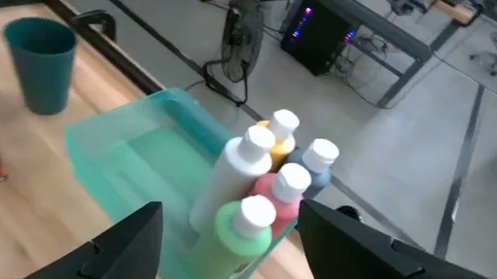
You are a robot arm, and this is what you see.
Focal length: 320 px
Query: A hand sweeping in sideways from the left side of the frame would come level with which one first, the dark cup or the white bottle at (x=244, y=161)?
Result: The dark cup.
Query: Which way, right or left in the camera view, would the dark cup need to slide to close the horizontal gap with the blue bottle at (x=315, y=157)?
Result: Right.
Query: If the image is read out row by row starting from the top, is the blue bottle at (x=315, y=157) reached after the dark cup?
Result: Yes.
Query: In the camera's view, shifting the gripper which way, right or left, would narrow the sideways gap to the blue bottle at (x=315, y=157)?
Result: Right.
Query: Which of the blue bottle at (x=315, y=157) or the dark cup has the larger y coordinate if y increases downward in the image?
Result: The blue bottle.
